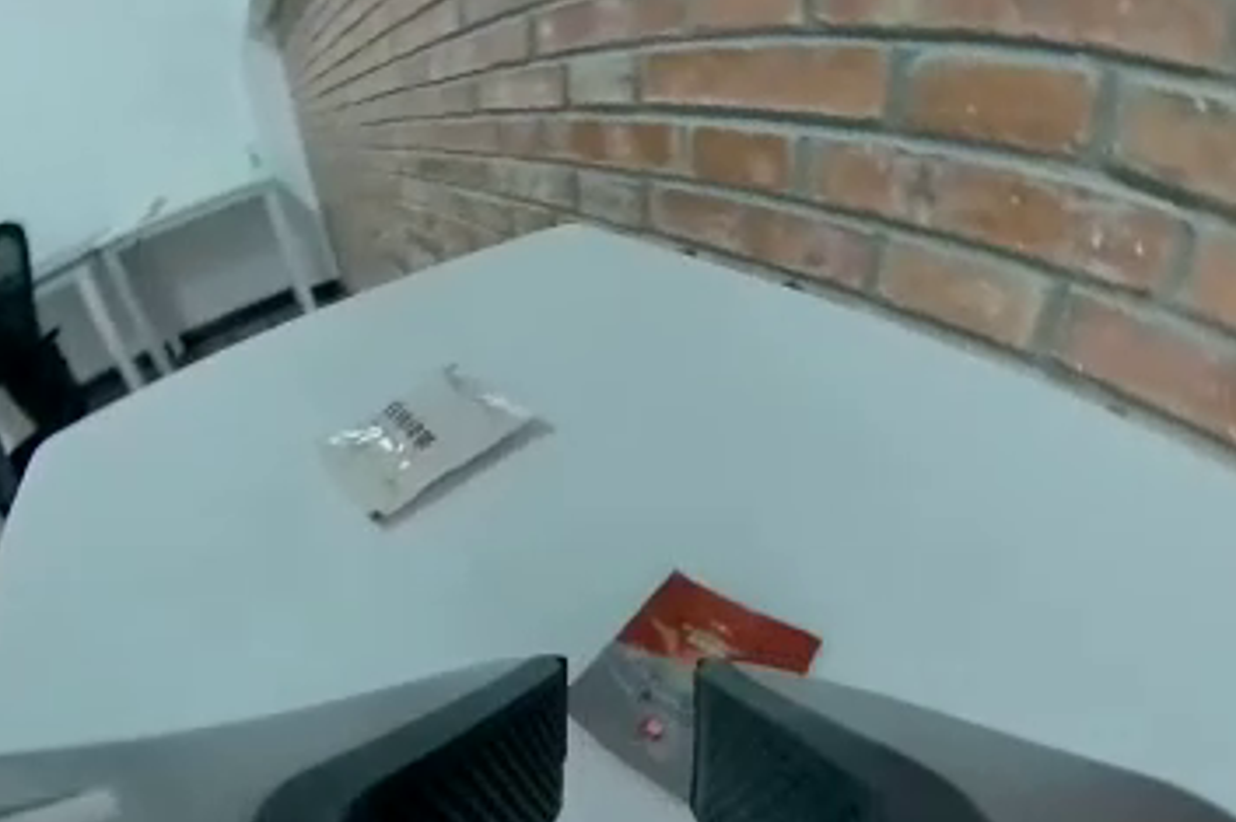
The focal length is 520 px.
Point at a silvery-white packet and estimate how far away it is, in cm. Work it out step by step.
Position in the image: (428, 438)
Endpoints: (343, 491), (492, 393)
Size in the image = sqrt((492 - 343)**2 + (491 - 393)**2) = 178 px
Real size ~ 9.4 cm
Distance = focal length * real size / size in the image = 520 * 9.4 / 178 = 27.5 cm
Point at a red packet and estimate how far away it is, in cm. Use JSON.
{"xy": [716, 631], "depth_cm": 17.4}
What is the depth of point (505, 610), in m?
0.187
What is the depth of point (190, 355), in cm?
221.3
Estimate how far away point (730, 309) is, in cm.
37.2
